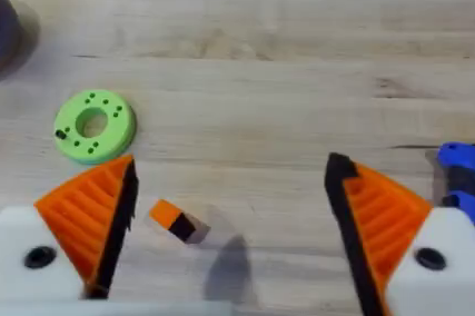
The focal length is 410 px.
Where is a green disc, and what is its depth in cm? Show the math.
Location: (92, 105)
Edge pixels: (55, 126), (135, 126)
Apparent size = 135 - 55 = 80 px
True size: about 9.1 cm
Distance from the camera = focal length * true size / apparent size = 410 * 9.1 / 80 = 46.6 cm
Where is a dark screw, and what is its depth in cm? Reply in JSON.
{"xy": [40, 255], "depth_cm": 14.5}
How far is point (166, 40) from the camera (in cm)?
51.1
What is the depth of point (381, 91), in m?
0.461
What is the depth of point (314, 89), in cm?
46.9
